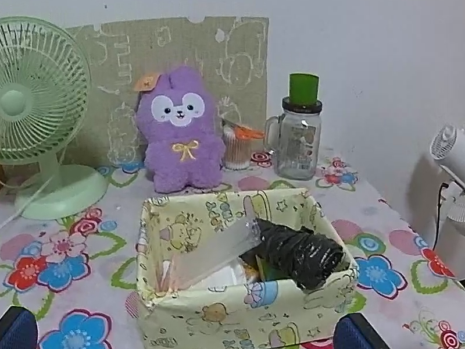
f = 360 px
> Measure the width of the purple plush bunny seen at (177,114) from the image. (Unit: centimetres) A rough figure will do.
12
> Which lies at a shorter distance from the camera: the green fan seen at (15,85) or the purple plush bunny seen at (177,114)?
green fan
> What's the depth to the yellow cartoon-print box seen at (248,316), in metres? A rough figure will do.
0.29
